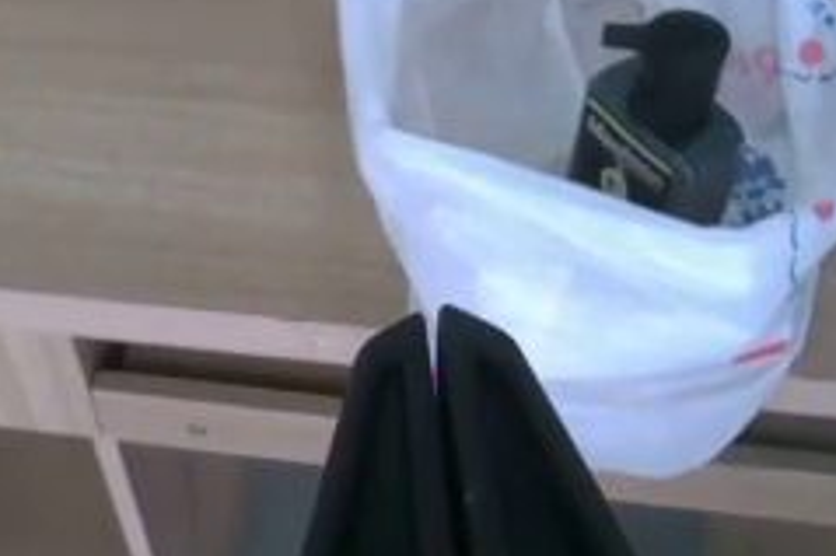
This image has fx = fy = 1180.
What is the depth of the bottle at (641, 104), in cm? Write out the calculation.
Actual span ~ 6.1 cm
Opposite edges: (588, 91), (740, 129)
Apparent span = sqrt((740 - 588)**2 + (129 - 91)**2) = 157 px
Depth = focal length * actual span / apparent span = 1180 * 6.1 / 157 = 45.8 cm
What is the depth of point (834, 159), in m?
0.534
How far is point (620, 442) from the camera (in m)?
0.482
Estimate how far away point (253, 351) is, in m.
0.542
